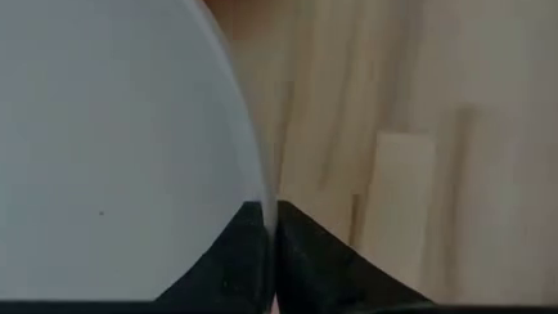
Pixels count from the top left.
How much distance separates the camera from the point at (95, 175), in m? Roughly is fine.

About 0.14 meters

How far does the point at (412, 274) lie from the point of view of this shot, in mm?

About 313 millimeters

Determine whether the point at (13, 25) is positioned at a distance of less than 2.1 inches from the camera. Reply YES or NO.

NO

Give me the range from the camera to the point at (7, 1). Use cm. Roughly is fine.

About 12 centimeters

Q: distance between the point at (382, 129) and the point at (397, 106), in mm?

About 20 millimeters

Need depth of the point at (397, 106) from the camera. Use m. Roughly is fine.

About 0.32 meters

